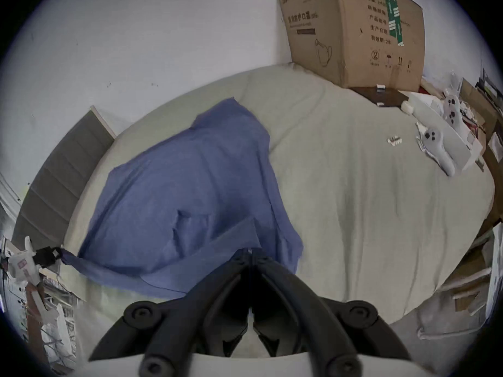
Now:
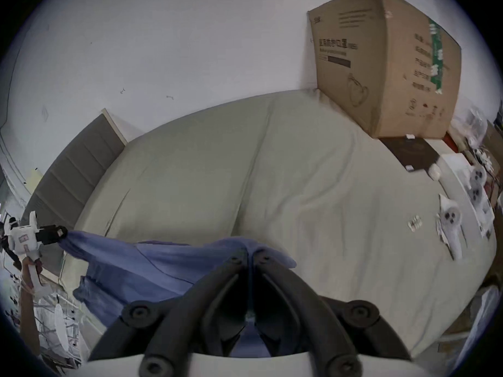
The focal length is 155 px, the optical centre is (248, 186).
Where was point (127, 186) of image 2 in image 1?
[120, 164]
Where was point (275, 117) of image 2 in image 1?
[253, 85]
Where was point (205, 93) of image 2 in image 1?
[187, 77]
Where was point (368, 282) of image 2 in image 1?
[359, 183]
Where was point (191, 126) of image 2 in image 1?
[177, 106]
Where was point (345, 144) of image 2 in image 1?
[316, 93]
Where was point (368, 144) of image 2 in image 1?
[338, 91]
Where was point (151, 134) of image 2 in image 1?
[138, 123]
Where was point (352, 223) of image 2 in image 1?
[330, 139]
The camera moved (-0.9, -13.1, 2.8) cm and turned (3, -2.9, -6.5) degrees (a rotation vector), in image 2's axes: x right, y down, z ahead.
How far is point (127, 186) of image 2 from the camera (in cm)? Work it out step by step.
Same point in image 1: (120, 164)
Lens distortion: too large to triangulate
Depth by eye ≈ 53.9 cm
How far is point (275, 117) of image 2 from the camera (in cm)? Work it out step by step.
Same point in image 1: (253, 85)
Lens distortion: too large to triangulate
Depth by eye ≈ 57.7 cm
